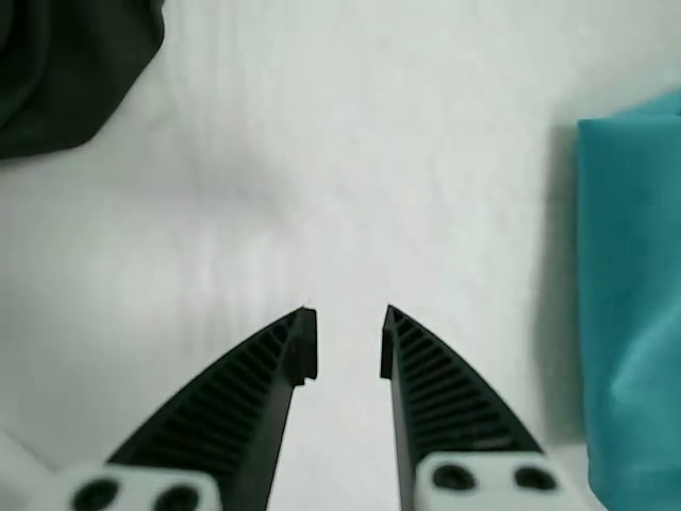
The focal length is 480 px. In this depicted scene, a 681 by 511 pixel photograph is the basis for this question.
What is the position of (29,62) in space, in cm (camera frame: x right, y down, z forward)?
(-8.3, -5.2, 12.9)

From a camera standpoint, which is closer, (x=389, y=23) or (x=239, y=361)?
(x=239, y=361)

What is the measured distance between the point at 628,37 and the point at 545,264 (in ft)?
0.24

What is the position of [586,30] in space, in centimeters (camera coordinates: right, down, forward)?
(7.2, -6.6, 14.1)

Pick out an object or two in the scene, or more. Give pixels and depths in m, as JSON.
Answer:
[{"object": "dark shirt", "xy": [63, 63], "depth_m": 0.132}, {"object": "teal shirt", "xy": [634, 298], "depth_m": 0.154}]

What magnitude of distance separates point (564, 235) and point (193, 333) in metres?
0.13

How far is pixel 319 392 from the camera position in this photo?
0.18m

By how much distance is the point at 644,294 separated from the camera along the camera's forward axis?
152mm

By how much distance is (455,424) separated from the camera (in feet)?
0.29

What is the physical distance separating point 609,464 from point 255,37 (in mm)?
191

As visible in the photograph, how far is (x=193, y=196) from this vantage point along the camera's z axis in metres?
0.16

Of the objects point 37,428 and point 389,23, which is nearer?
point 389,23

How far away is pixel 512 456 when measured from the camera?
7.9cm

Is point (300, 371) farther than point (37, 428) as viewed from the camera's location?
No

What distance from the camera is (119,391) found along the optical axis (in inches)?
7.24

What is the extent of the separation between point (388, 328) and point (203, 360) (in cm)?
8.7

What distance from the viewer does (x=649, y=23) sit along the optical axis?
0.460 feet

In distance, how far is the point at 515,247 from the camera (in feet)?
0.54
